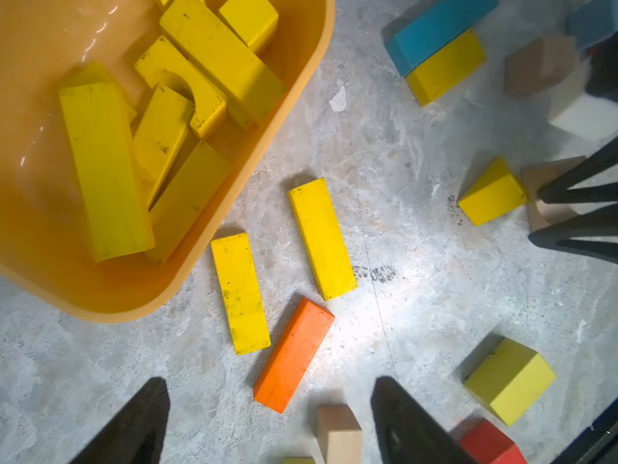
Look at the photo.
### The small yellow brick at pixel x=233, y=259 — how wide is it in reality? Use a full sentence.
The width across the small yellow brick at pixel x=233, y=259 works out to 1.1 in.

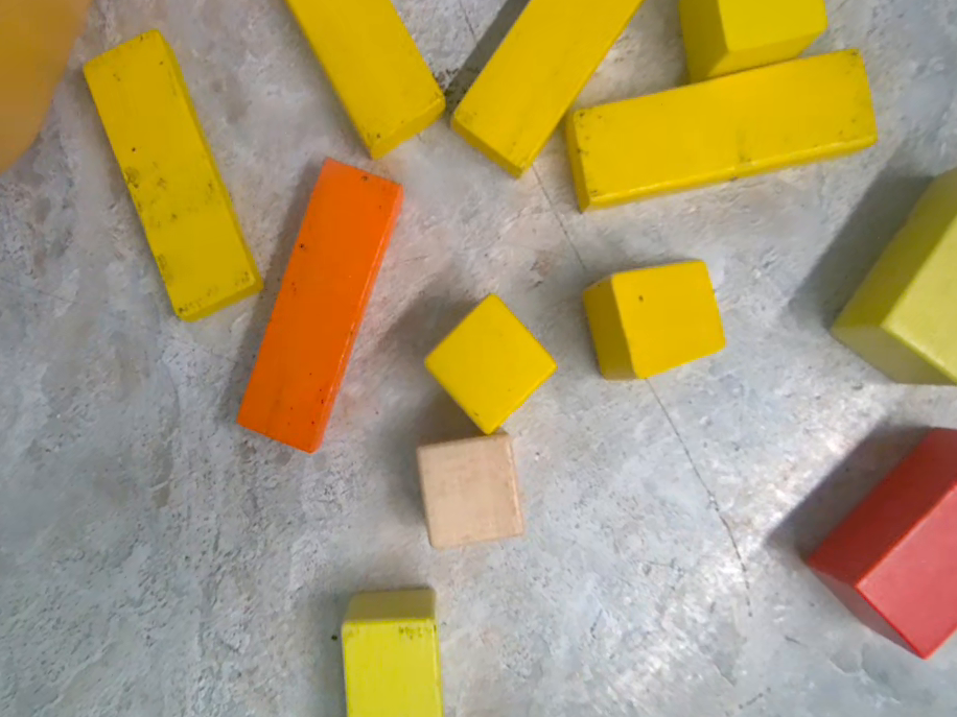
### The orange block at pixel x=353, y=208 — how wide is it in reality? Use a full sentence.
The width across the orange block at pixel x=353, y=208 works out to 1.1 in.

